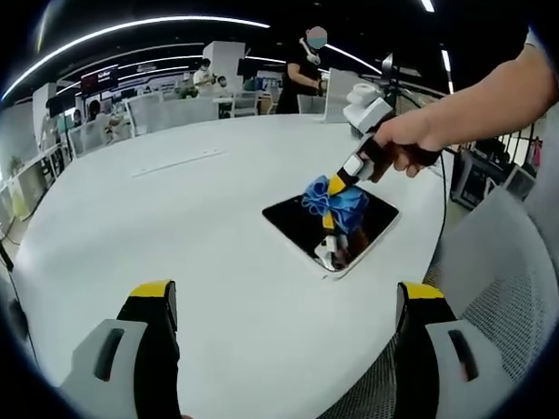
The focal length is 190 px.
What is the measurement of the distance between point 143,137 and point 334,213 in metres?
1.198

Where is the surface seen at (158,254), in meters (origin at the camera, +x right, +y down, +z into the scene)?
(-0.182, 0.068, 0.244)

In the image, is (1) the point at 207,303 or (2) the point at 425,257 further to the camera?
(2) the point at 425,257

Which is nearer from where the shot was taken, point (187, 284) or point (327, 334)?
point (327, 334)

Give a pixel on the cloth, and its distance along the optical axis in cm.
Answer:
(335, 203), 32.1 cm

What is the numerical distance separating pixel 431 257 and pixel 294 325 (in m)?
0.263

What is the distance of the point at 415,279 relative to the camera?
22.0 cm

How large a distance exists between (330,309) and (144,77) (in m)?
6.290

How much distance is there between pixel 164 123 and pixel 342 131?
3.958 feet

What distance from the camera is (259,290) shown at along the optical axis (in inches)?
8.49

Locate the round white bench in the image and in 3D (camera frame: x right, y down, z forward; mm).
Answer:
(167, 228), at (-193, 33, 292)

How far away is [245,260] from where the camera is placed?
252mm

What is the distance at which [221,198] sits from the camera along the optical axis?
37.2cm

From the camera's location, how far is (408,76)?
10.419 ft

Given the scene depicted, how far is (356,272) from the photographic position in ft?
0.783

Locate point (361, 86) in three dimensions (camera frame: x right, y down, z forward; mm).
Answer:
(128, -194, 239)

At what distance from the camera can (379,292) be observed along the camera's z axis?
0.210 meters

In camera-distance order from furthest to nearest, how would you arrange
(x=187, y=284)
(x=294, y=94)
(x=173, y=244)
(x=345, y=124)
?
(x=294, y=94), (x=345, y=124), (x=173, y=244), (x=187, y=284)

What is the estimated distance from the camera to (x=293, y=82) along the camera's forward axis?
4.842 ft
